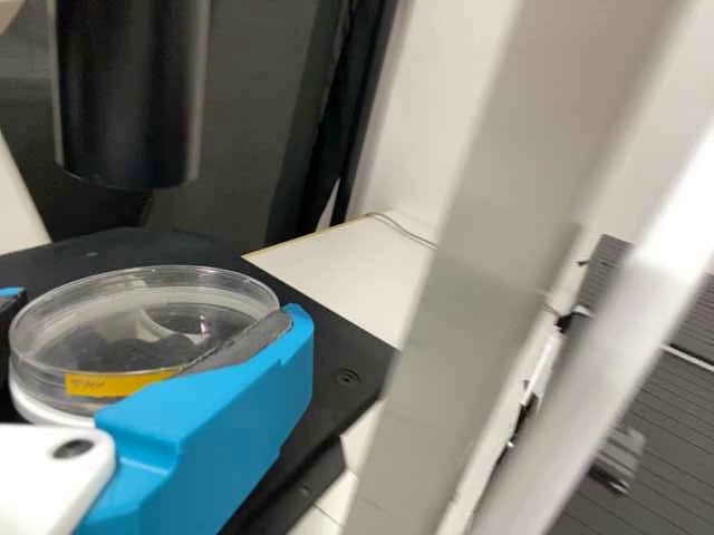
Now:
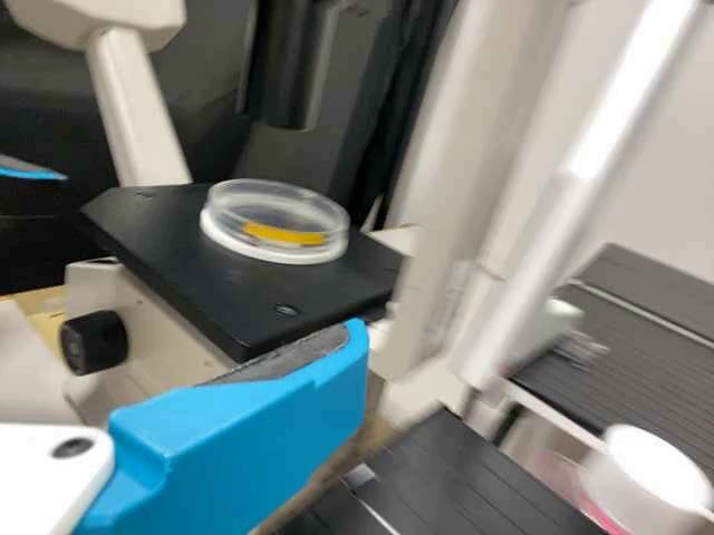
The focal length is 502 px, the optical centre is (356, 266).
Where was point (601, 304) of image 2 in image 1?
hidden
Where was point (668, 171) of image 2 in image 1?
[670, 141]
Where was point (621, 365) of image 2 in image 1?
[672, 445]
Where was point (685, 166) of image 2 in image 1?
[689, 136]
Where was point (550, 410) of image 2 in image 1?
out of view
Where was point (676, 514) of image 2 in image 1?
out of view
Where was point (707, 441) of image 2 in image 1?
out of view
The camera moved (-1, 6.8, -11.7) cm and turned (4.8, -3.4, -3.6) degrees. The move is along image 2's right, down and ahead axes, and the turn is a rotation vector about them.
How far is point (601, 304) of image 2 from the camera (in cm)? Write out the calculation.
Match in image 1: hidden, so can't triangulate
Depth ≈ 52.3 cm
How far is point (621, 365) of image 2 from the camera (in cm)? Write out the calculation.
Match in image 1: (672, 445)
Lens distortion: small
Corrected for the turn = (672, 445) rotated by (-4.8, 3.4, 3.6) degrees = (714, 525)
Shift in y = 525 - 365 = 160 px
Pixels from centre = 525 - 266 = 259 px
Depth = (focal length * move down - pixels from centre * move ahead) / shift = (502 * 6.8 - 259 * (-11.7)) / 160 = (3413.6 - (-3030.3)) / 160 = 6443.9 / 160 = 40.3 cm
